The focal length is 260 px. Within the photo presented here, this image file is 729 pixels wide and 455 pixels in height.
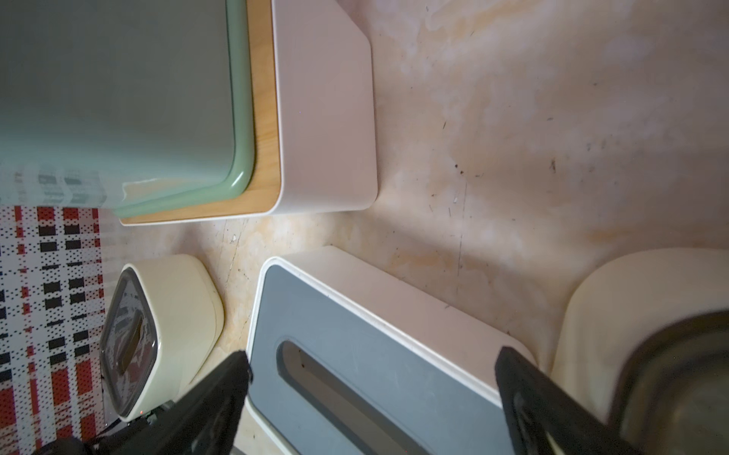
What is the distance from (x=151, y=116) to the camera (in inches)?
3.61

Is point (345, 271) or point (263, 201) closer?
point (263, 201)

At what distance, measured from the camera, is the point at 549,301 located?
0.482 ft

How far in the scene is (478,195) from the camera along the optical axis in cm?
16.3

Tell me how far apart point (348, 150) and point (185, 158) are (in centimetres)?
8.5

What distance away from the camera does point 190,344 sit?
280mm

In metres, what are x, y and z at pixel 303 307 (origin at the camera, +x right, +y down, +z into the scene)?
(-0.041, 0.051, 0.167)

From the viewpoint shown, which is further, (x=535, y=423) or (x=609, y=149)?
(x=609, y=149)

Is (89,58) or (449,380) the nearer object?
(89,58)

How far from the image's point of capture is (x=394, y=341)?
136 mm

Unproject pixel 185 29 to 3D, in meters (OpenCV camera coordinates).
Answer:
(-0.073, -0.073, 0.102)

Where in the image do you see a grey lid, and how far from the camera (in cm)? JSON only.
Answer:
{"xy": [355, 355], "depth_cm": 14.9}

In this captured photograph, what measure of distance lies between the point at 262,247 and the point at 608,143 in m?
0.287

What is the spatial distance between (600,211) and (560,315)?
0.057 metres

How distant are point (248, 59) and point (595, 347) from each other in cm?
17.9

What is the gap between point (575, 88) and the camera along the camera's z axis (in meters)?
0.137

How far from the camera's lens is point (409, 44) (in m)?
0.181

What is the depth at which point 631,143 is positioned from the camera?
0.127m
